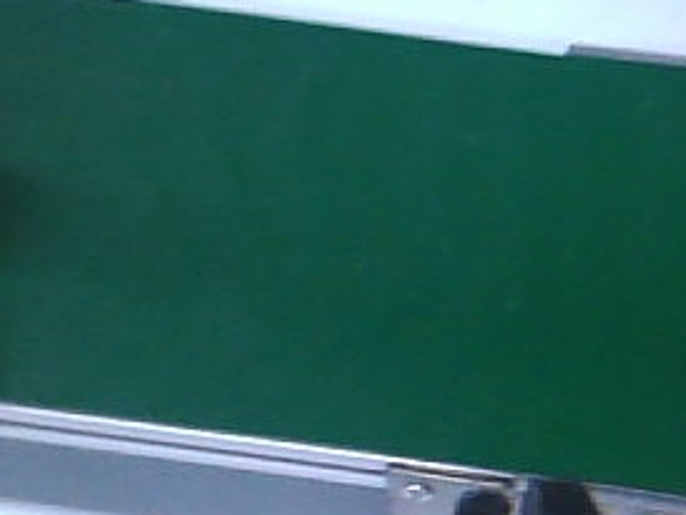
Report the depth value at the spot at pixel [157, 207].
[A] 0.370 m [B] 0.087 m [C] 0.179 m [D] 0.764 m

A

Is the spot at pixel [513, 455] more in the foreground than the spot at pixel [418, 56]?
[A] Yes [B] No

A

Camera distance of the spot at pixel [134, 101]?
[A] 0.239 m [B] 0.392 m [C] 0.146 m [D] 0.089 m

B

